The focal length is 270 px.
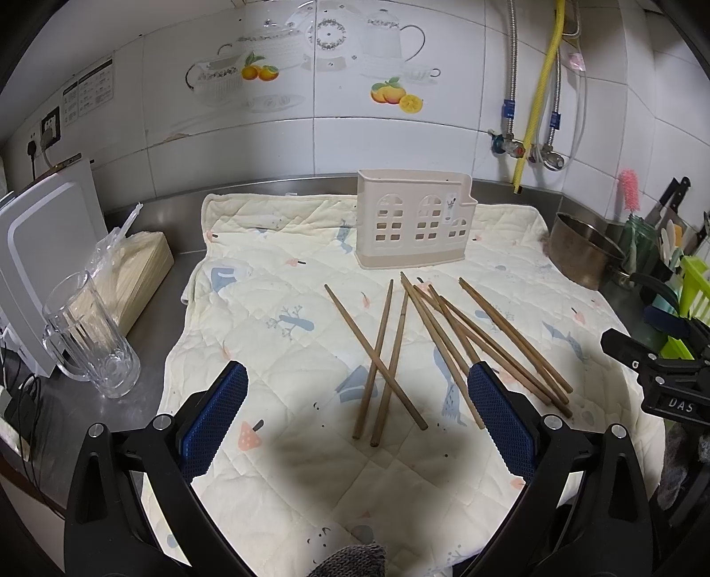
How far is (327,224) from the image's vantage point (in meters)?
0.480

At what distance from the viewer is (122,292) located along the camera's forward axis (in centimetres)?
28.9

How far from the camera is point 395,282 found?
1.306ft

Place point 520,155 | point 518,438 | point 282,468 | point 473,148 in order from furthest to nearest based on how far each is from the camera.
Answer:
point 473,148
point 520,155
point 282,468
point 518,438

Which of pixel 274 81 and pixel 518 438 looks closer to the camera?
pixel 518 438

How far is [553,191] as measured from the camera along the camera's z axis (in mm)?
553

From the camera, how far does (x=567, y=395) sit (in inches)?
9.05

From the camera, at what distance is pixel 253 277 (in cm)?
38.8

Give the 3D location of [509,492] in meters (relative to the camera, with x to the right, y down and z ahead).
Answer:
(0.130, 0.175, 0.157)

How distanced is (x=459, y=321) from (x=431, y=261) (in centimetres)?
14.1

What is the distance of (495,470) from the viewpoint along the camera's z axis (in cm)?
17.6

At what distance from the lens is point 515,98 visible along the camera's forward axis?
1.349ft

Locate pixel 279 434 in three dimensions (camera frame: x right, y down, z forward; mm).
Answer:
(-69, 130, 209)

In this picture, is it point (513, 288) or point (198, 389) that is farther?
point (513, 288)

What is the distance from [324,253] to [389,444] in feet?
1.069

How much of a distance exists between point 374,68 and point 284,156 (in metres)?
0.230

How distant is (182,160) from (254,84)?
193mm
